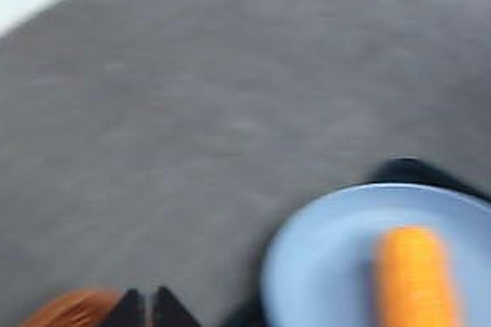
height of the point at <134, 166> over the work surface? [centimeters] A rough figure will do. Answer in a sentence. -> Its height is 0cm.
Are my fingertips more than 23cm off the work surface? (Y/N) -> Y
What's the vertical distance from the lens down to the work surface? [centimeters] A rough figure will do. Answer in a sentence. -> The camera is at 48cm.
